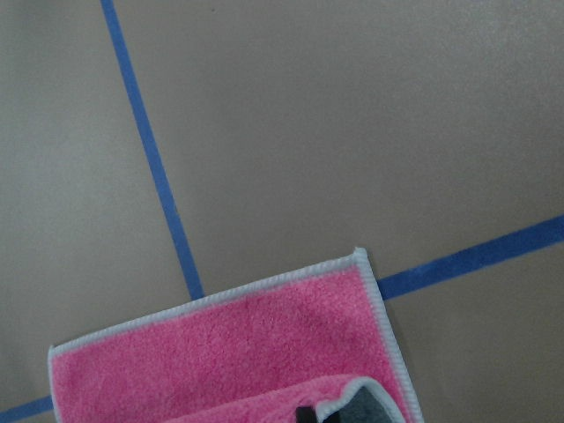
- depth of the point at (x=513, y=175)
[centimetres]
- 17.7 centimetres
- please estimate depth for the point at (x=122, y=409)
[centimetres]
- 26.5 centimetres
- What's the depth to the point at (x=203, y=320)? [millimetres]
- 242 millimetres
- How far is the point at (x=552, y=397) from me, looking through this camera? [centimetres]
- 16.8 centimetres
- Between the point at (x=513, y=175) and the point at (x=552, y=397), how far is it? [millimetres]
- 94 millimetres
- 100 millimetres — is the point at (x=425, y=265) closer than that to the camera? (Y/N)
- N
